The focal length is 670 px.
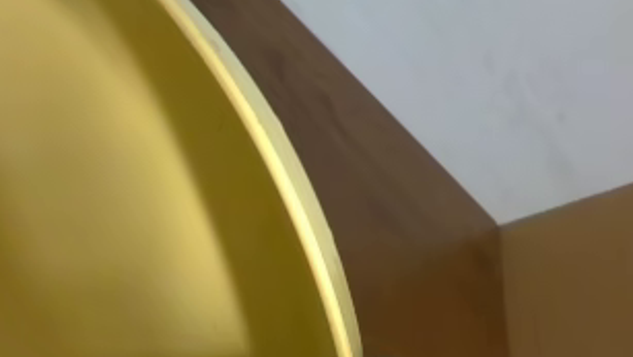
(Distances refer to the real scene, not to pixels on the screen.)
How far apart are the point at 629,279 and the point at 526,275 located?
0.441 feet

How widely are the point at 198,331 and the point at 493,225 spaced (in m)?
0.883

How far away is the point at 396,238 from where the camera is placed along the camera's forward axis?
0.709 m

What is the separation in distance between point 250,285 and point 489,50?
0.664 m

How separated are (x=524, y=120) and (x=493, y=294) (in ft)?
0.763

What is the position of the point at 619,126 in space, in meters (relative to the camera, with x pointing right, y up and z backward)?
(0.367, 0.063, -0.794)

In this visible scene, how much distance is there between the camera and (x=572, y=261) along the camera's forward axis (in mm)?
853

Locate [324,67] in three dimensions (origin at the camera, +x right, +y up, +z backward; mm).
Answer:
(10, 119, -715)

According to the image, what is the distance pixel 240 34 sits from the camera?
23.95 inches

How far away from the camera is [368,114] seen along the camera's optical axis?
2.485 ft

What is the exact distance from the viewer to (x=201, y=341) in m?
0.118

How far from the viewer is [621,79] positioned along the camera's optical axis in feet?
2.421

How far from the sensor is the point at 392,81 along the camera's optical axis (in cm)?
77.0

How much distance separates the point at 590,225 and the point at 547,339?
0.530ft

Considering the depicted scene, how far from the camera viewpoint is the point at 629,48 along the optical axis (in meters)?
0.704

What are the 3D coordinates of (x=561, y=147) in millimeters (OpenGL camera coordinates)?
(309, 39, -830)

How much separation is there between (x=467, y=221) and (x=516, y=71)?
0.224 meters

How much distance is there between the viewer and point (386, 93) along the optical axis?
78.5 centimetres
